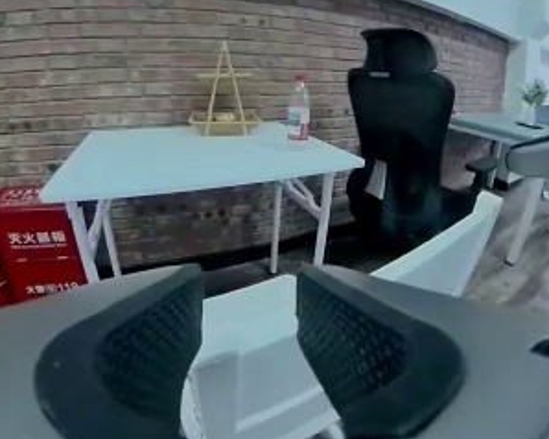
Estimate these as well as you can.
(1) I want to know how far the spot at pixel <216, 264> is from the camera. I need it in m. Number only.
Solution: 1.445
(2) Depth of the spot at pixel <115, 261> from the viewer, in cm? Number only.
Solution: 106.6
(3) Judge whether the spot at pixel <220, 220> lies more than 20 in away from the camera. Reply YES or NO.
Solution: YES.
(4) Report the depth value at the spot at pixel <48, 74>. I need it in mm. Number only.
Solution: 733
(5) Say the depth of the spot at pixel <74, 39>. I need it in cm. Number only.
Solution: 71.0
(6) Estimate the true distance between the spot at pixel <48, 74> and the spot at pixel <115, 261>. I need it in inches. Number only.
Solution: 30.5
